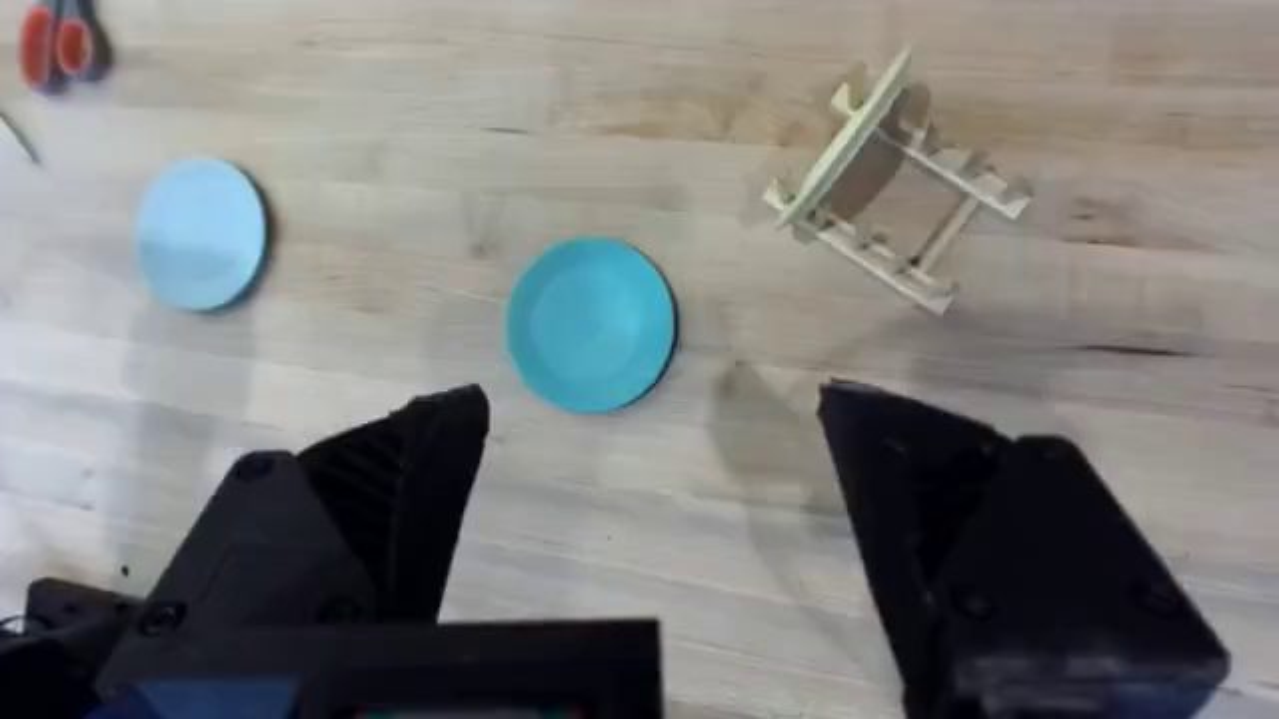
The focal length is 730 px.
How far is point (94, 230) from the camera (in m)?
0.581
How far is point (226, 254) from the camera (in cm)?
54.5
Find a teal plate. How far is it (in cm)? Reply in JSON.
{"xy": [590, 326], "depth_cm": 48.0}
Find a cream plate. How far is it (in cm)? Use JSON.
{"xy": [848, 146], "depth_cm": 34.7}
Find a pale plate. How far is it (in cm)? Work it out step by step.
Location: (202, 236)
Opposite edges: (203, 160), (203, 312)
Span in the image = 312 - 160 = 152 px
Real span ≈ 11.5 cm
Depth = focal length * real span / span in the image = 730 * 11.5 / 152 = 55.2 cm
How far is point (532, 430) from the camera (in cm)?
49.3
